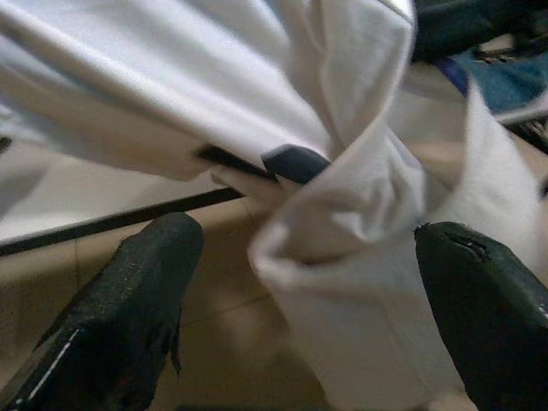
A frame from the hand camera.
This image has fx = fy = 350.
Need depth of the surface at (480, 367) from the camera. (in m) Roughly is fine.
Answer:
I'd say 0.07m.
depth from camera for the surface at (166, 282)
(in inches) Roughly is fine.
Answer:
Looks like 3in.
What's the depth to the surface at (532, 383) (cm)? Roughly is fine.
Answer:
The surface at (532, 383) sits about 6cm away.
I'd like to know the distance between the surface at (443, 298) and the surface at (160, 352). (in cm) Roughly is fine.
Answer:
Approximately 7cm.
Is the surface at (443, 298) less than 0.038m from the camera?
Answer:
No
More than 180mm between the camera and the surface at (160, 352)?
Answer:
No
